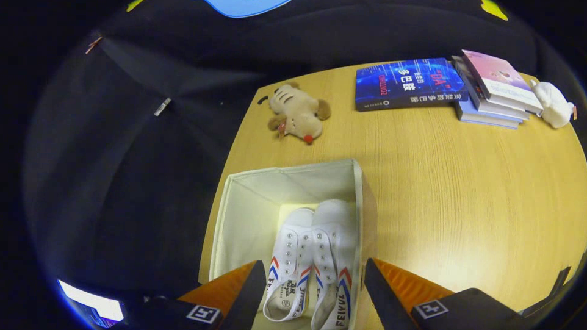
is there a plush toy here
yes
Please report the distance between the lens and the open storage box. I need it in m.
Estimated at 0.320 m.
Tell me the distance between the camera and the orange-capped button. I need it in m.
This image doesn't seem to have an orange-capped button in it.
